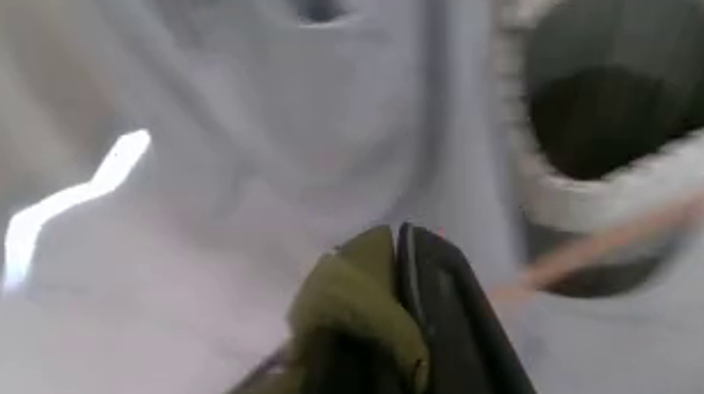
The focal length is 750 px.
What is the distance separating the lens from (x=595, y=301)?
1.191 metres

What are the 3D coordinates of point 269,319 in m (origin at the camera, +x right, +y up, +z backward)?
(-0.136, -0.205, -1.229)

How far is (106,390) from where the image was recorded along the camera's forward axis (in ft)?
3.899

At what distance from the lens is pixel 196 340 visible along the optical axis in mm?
1224

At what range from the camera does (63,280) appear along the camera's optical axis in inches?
51.56

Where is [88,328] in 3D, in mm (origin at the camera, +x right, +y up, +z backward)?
(-453, -227, -1254)

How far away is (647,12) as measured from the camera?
118.0 cm

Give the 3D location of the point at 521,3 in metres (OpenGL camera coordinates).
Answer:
(0.231, 0.261, -1.051)

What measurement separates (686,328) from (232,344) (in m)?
0.723

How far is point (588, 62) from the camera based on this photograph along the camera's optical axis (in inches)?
49.05

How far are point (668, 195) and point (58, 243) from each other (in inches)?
40.35

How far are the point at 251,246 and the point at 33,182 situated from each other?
1.380ft

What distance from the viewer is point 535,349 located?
1146 millimetres

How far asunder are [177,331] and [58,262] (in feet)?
0.914

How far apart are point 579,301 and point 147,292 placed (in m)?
0.725

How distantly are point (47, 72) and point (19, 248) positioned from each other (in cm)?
33.3

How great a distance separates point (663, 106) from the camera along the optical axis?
1.242m

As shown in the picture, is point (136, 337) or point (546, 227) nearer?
point (546, 227)

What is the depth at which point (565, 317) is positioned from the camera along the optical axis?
3.861ft
